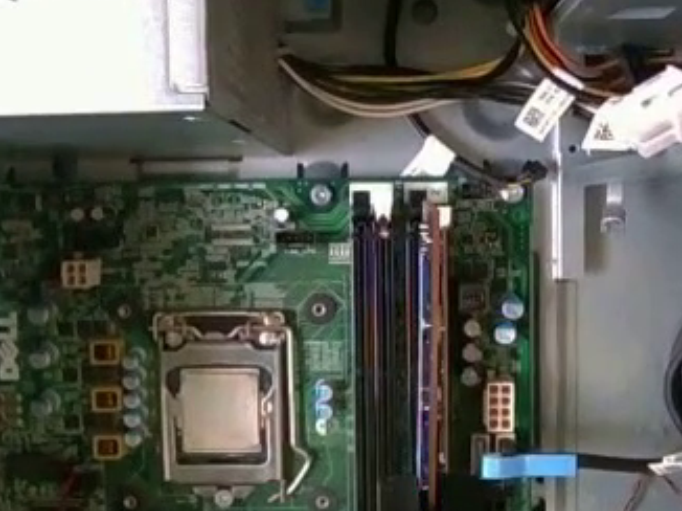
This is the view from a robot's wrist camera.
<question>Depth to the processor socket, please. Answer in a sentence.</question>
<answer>The z-distance from the camera to the processor socket is 31.5 cm.</answer>
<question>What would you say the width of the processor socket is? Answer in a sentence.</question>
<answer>To fit around the processor socket, the fingers should spread 4.9 cm.</answer>
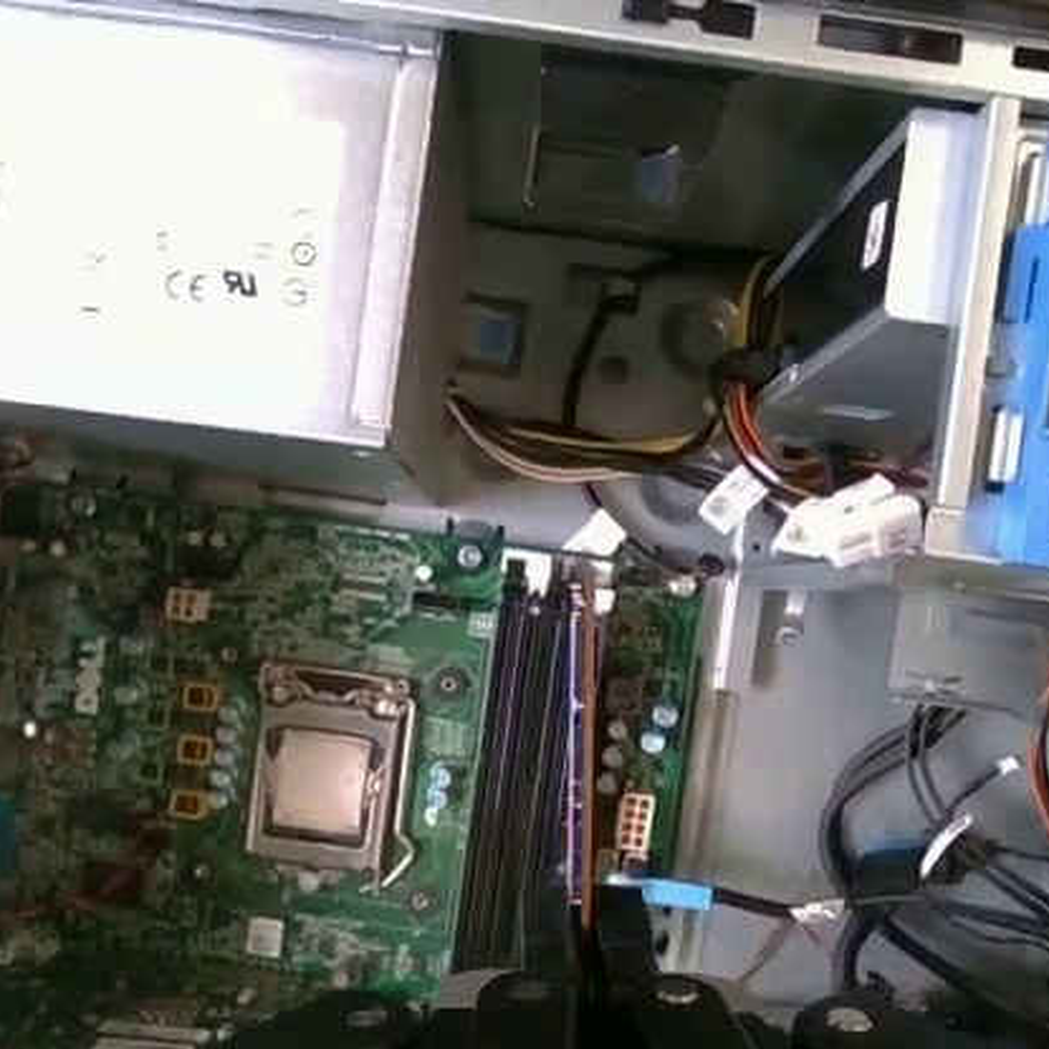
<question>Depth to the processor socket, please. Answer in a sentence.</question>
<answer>The z-distance from the camera to the processor socket is 33.4 cm.</answer>
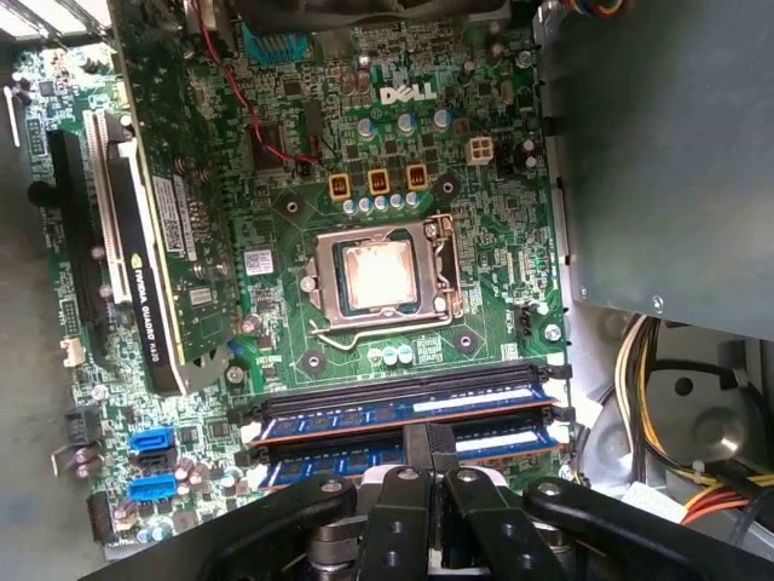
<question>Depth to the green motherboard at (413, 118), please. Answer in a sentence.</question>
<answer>The z-distance from the camera to the green motherboard at (413, 118) is 22.3 cm.</answer>
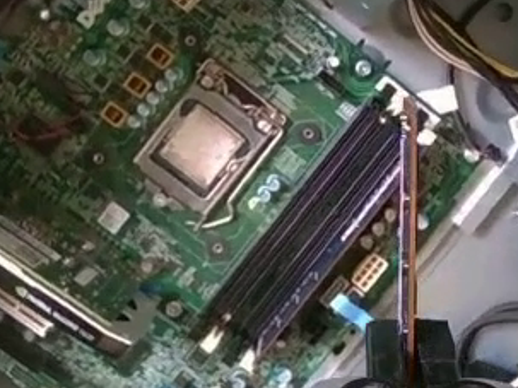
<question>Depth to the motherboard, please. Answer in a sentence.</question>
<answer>The z-distance from the camera to the motherboard is 34.2 cm.</answer>
